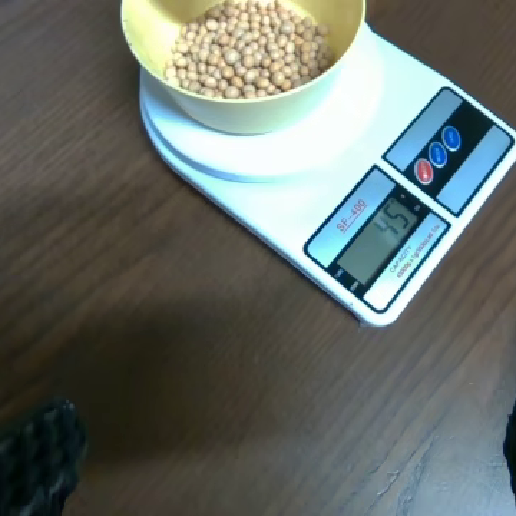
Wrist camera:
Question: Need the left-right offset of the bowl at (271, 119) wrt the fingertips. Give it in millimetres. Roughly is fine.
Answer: 13mm left to line up with the bowl at (271, 119).

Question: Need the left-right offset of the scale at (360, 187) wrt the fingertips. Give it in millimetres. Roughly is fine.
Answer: 35mm right to line up with the scale at (360, 187).

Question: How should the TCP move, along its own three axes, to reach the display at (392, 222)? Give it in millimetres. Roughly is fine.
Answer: In the end effector's own frame, reaching the display at (392, 222) takes a move of 52mm right, 23mm down and 169mm forward.

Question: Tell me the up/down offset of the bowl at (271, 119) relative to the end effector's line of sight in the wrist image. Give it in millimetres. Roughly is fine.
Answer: Target offset 33mm up.

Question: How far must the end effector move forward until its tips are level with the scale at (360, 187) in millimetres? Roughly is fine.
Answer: Something like 181mm.

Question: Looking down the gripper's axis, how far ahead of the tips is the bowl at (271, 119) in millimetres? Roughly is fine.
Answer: Approx. 166mm.

